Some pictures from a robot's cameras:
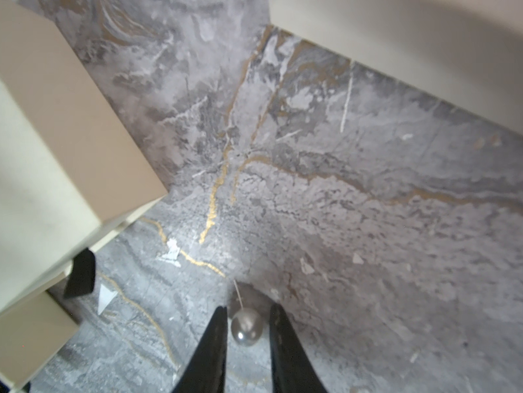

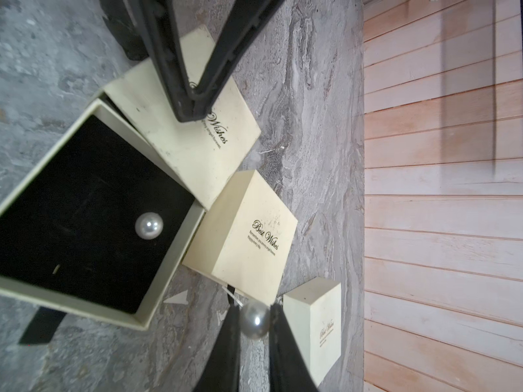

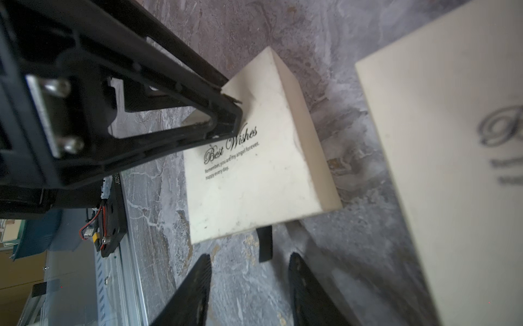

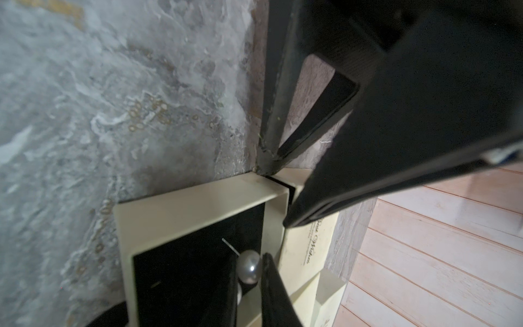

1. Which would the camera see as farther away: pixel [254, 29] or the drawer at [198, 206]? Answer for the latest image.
pixel [254, 29]
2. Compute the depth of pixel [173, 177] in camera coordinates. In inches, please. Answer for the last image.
3.5
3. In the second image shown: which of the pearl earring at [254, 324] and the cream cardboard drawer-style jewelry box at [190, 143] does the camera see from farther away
cream cardboard drawer-style jewelry box
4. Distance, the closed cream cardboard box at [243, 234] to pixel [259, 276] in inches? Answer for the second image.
1.5
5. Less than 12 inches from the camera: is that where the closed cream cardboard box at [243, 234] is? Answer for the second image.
Yep
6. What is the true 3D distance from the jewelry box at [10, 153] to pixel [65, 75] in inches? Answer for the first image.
1.3
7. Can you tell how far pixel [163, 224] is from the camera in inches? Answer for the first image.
3.8
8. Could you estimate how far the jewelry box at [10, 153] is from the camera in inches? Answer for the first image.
2.4
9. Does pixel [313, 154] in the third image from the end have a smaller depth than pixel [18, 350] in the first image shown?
Nope
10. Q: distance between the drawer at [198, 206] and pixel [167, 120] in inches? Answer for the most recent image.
1.5
